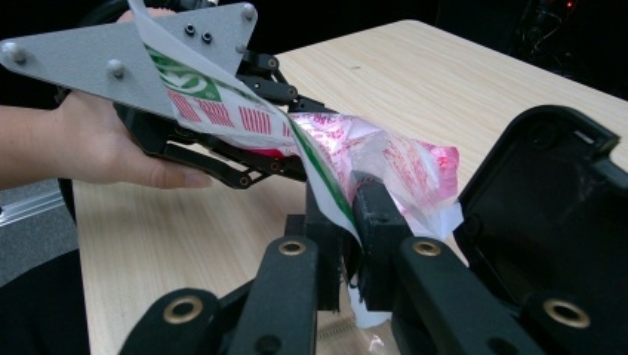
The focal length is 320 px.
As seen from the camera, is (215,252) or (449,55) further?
(449,55)

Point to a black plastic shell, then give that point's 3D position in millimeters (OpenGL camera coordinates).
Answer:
(542, 194), at (81, -6, -113)

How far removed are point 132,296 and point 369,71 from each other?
0.395 m

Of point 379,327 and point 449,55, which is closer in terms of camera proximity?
point 379,327

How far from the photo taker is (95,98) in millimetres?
184

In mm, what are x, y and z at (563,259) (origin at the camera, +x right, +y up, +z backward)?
(84, -28, -107)

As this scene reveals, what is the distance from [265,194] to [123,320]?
14.3cm

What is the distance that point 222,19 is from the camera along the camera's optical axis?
0.449ft

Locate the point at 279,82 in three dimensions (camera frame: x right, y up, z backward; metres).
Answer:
(-0.024, 0.067, -0.225)

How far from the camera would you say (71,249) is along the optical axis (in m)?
1.024

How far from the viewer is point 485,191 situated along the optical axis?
0.138 meters

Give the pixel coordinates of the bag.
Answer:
(400,157)

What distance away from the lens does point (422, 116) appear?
38.2 centimetres

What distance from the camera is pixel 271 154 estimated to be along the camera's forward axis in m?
0.209

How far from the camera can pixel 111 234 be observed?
271mm

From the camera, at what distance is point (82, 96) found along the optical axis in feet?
0.609

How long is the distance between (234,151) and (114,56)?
0.303ft

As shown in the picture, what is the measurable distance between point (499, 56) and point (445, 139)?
24.7cm

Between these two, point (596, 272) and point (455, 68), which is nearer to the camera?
point (596, 272)
